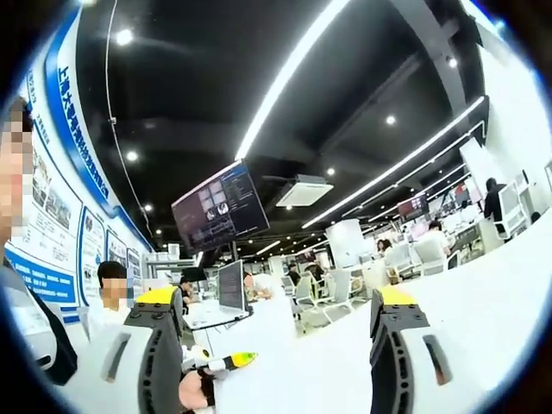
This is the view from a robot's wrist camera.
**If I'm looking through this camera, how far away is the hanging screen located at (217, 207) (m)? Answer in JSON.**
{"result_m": 0.90}

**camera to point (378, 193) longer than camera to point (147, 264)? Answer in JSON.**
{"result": true}

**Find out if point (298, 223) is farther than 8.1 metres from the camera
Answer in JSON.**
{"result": false}

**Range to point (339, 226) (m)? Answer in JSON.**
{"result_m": 5.57}

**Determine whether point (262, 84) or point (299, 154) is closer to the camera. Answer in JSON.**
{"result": "point (262, 84)"}

